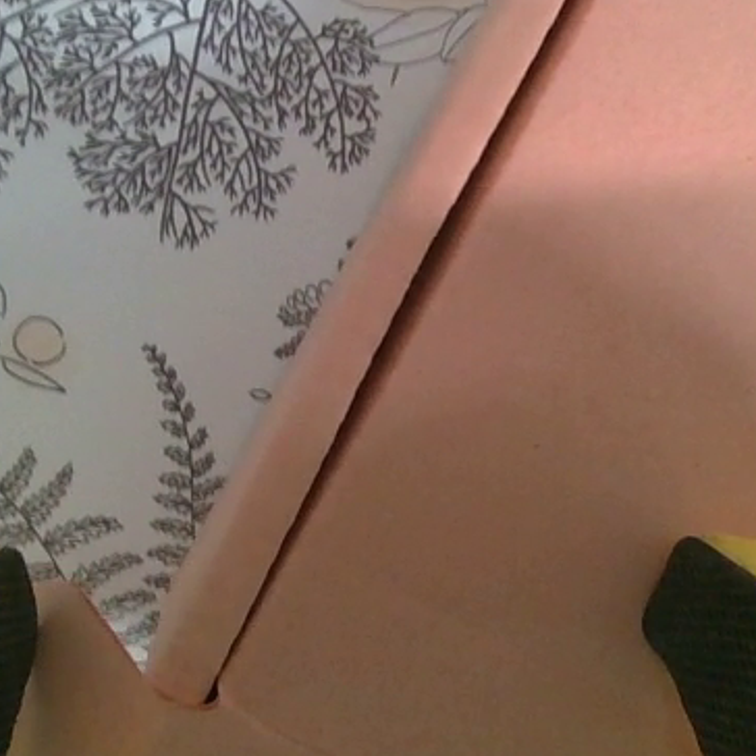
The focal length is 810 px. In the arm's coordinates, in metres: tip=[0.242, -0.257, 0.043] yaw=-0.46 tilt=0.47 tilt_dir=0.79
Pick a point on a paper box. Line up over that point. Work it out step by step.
Paper box: pixel (667, 291)
Spot straight below the gripper: (361, 583)
Error right in the image ≈ 0.034 m
Error up in the image ≈ 0.033 m
Image right, in the arm's axes = (cos(yaw), sin(yaw)) = (cos(-0.46), sin(-0.46)) = (0.896, -0.444)
Image up, in the arm's axes = (-sin(yaw), cos(yaw)) = (0.444, 0.896)
Move = error right · image right + error up · image up = 0.034 · (0.896, -0.444) + 0.033 · (0.444, 0.896) = (0.045, 0.014) m
New position = tip + move = (0.242, -0.257) + (0.045, 0.014) = (0.287, -0.243) m
Length of the move = √(0.045² + 0.014²) = 0.047 m
Lined up to begin with (within 0.02 m)? 0.047 ≥ 0.02, so no
